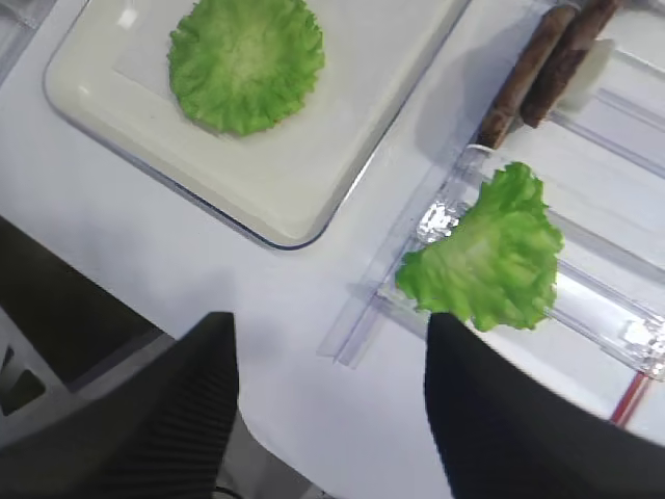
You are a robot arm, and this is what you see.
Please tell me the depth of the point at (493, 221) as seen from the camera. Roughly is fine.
I'd estimate 28 centimeters.
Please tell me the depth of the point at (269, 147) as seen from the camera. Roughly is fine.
I'd estimate 38 centimeters.
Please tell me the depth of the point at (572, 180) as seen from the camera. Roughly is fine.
I'd estimate 35 centimeters.
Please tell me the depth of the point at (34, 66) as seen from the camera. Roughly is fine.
I'd estimate 42 centimeters.
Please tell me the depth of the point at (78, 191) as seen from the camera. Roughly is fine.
I'd estimate 40 centimeters.
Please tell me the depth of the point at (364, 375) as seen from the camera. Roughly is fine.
I'd estimate 35 centimeters.
